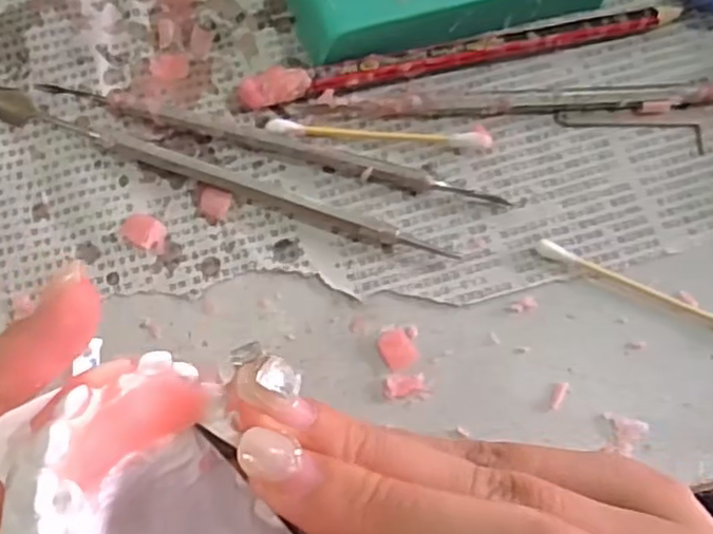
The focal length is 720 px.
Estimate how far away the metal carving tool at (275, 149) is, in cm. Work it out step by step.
Edge pixels: (44, 86), (515, 204)
True size across the line of sight ≈ 15.7 cm
Size in the image = sqrt((515 - 44)^2 + (204 - 86)^2) = 486 px
Depth = focal length * true size / size in the image = 720 * 15.7 / 486 = 23.3 cm
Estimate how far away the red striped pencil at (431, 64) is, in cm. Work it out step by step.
Edge pixels: (236, 96), (680, 11)
True size across the line of sight ≈ 15.2 cm
Size in the image = sqrt((680 - 236)^2 + (96 - 11)^2) = 452 px
Depth = focal length * true size / size in the image = 720 * 15.2 / 452 = 24.2 cm
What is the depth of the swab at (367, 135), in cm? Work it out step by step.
Edge pixels: (267, 128), (493, 141)
True size across the line of sight ≈ 7.5 cm
Size in the image = sqrt((493 - 267)^2 + (141 - 128)^2) = 226 px
Depth = focal length * true size / size in the image = 720 * 7.5 / 226 = 23.9 cm
